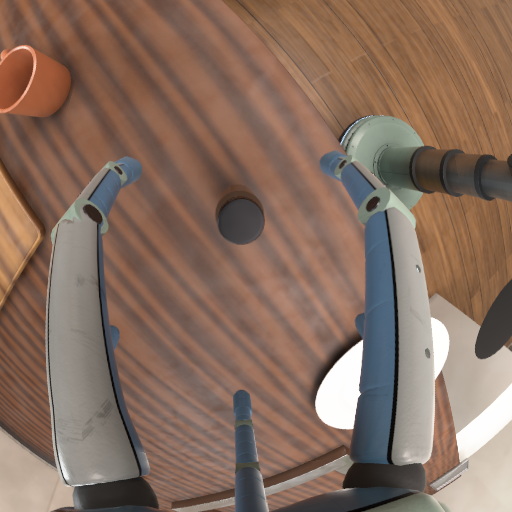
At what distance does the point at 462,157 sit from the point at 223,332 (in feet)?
2.381

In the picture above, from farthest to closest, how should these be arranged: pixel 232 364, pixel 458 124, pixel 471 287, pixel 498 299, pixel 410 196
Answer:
pixel 471 287
pixel 458 124
pixel 410 196
pixel 498 299
pixel 232 364

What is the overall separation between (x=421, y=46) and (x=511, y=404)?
214.0 cm

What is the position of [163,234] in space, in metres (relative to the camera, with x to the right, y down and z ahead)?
(-0.107, -0.025, 0.292)

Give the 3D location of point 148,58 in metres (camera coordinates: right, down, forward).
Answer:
(-0.121, -0.222, 0.222)

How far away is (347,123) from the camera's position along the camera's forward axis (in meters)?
1.112

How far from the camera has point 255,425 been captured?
1.380 feet

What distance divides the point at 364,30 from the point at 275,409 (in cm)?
162.6

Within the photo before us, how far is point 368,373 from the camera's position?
4.2 cm

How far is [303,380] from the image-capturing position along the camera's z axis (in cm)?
38.9

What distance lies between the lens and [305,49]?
97.3 centimetres

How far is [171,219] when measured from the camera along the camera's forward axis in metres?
0.288

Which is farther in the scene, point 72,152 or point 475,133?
point 475,133

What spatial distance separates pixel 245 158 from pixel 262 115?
0.171 feet

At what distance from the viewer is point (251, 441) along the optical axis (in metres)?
0.144

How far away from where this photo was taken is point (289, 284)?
328 millimetres

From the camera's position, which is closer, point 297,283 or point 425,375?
point 425,375

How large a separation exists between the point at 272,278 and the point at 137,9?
0.383 m

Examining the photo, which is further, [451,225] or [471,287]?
[471,287]

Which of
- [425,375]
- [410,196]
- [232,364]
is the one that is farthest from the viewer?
[410,196]

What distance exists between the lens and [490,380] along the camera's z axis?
823 millimetres

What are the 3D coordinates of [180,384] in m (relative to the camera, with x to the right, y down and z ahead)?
(-0.118, 0.201, 0.370)

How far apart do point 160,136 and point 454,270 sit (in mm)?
1916
